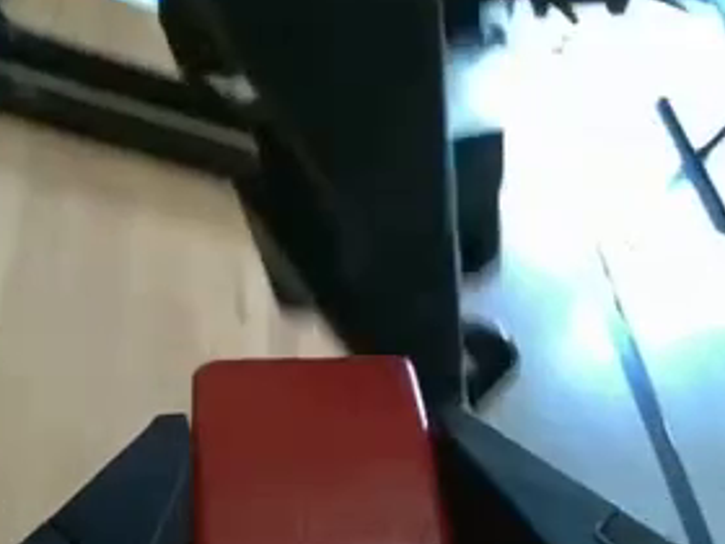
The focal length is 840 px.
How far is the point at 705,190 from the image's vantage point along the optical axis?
3338 millimetres

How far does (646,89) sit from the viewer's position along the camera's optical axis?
372.9 cm

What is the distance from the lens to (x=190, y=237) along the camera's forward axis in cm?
54.3

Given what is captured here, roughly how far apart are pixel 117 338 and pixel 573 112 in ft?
9.778

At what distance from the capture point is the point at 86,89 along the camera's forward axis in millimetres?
567

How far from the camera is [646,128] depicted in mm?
3456

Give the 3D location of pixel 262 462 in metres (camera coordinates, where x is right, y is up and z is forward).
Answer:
(-0.011, -0.021, 0.093)

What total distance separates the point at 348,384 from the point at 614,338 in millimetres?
2431

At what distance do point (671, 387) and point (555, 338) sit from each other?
368mm

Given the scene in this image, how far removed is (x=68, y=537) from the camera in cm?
6.8

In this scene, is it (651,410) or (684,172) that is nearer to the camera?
(651,410)

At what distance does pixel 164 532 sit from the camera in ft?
0.250

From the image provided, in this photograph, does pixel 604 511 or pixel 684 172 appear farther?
pixel 684 172

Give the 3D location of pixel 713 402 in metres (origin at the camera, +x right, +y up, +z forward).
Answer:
(0.936, -0.359, 2.452)

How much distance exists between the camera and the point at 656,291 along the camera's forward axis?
2.704 meters

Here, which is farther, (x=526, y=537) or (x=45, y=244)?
(x=45, y=244)

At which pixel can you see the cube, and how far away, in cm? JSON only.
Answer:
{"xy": [319, 516], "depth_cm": 9.0}

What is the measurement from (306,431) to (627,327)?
251.5cm
